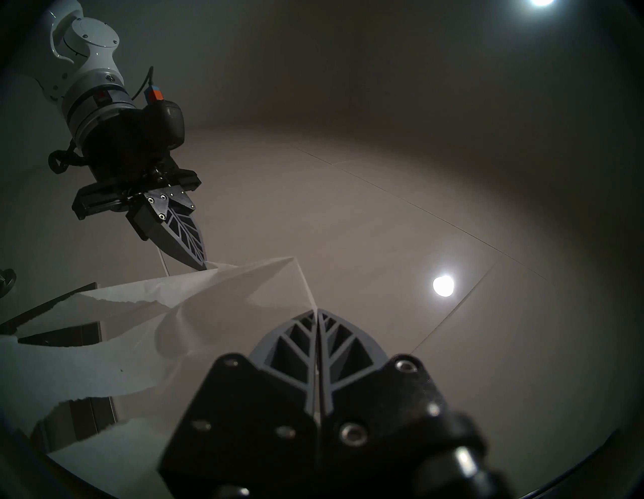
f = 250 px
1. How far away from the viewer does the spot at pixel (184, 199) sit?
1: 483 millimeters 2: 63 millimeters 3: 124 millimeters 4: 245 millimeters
4
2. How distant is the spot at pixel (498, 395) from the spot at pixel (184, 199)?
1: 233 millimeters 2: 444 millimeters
2
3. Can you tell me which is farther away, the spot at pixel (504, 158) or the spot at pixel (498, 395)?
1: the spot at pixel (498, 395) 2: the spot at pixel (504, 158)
2
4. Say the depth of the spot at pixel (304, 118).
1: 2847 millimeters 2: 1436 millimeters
2
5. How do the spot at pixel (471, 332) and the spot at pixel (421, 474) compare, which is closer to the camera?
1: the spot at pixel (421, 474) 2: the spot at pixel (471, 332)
1
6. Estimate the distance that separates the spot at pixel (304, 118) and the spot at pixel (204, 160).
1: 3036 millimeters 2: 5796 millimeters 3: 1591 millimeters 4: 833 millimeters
4
